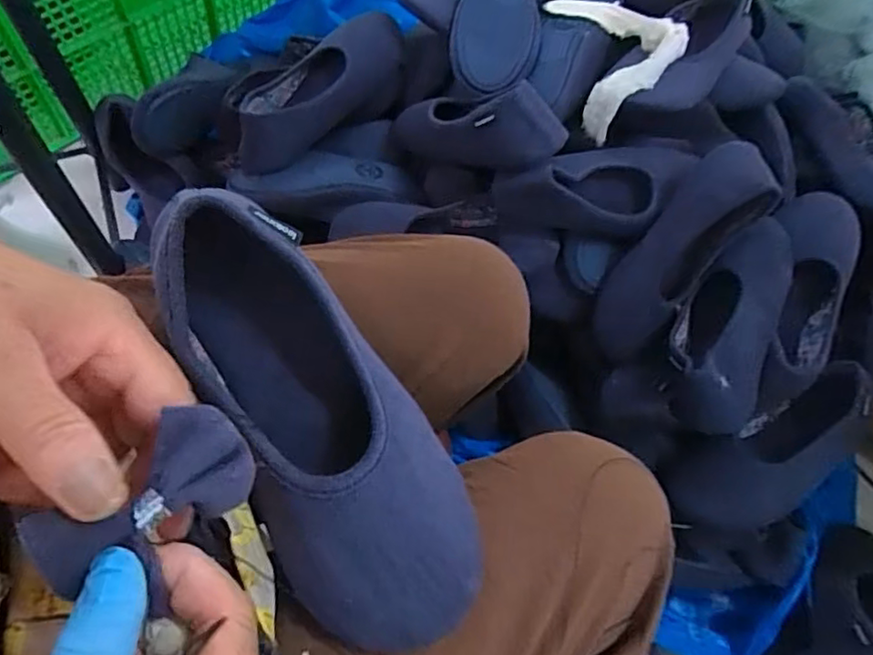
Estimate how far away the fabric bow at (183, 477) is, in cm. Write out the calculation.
Opposite edges: (53, 591), (249, 447)
Actual span ≈ 7.9 cm
Span in the image = sqrt((249 - 53)^2 + (591 - 447)^2) = 243 px
Focal length ≈ 620 px
Distance = focal length * actual span / span in the image = 620 * 7.9 / 243 = 20.2 cm
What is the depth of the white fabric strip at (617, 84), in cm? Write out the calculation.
Opposite edges: (548, 1), (601, 145)
Actual span ≈ 17.8 cm
Span in the image = sqrt((601 - 548)^2 + (145 - 1)^2) = 153 px
Distance = focal length * actual span / span in the image = 620 * 17.8 / 153 = 72.1 cm
